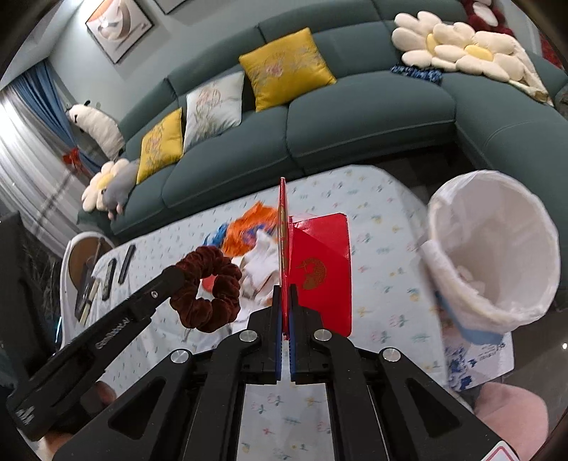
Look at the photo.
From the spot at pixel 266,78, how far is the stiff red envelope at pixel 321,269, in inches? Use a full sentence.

A straight line from the spot at pixel 266,78 to the stiff red envelope at pixel 321,269 would be 44.2 inches long.

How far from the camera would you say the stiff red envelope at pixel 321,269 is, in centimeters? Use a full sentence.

In this image, the depth of the stiff red envelope at pixel 321,269 is roughly 14.0 centimeters.

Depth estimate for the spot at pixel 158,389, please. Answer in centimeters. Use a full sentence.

In this image, the depth of the spot at pixel 158,389 is roughly 5.3 centimeters.

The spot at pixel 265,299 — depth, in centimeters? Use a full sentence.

The camera is separated from the spot at pixel 265,299 by 29.4 centimeters.

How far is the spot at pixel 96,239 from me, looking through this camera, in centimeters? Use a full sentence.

The camera is separated from the spot at pixel 96,239 by 114.2 centimeters.

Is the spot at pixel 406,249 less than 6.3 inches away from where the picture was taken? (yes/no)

No

